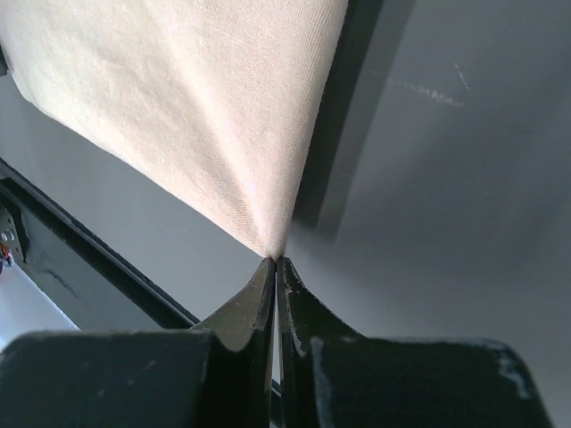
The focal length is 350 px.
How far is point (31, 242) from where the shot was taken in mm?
371

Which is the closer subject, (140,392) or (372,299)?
(140,392)

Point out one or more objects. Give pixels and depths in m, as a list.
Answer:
- cloth (224, 117): 0.128 m

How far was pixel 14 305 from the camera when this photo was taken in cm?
51.8

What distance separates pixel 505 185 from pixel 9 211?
428mm

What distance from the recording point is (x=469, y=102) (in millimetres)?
99

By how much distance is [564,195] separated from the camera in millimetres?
95

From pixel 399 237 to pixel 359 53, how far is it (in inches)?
2.54

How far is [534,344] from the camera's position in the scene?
4.52 inches

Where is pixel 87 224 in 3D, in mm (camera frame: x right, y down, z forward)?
(-159, 6, 279)

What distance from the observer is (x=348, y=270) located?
0.147m

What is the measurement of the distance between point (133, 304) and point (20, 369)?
278 millimetres

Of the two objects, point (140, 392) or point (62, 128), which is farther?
point (62, 128)

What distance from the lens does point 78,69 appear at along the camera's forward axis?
0.557ft

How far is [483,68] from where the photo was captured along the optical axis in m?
0.094

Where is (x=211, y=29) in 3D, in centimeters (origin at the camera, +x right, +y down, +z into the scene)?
(-2.5, -6.3, 11.8)

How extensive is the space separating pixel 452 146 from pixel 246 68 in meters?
0.070

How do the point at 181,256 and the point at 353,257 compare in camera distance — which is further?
the point at 181,256
